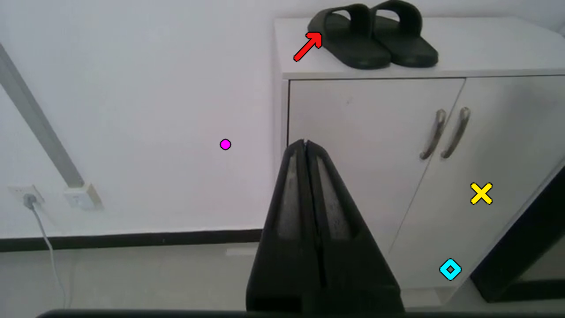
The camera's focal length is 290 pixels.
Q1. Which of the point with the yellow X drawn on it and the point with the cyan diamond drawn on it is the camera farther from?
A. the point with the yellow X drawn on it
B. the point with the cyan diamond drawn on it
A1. B. the point with the cyan diamond drawn on it

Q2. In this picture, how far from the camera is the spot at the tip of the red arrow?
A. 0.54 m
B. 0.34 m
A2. B. 0.34 m

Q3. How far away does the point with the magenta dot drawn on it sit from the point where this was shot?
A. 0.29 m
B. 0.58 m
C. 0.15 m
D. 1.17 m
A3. B. 0.58 m

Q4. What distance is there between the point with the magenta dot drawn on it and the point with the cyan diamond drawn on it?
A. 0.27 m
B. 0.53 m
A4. B. 0.53 m

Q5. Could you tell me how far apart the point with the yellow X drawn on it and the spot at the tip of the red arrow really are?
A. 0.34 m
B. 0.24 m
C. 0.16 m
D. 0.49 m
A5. A. 0.34 m

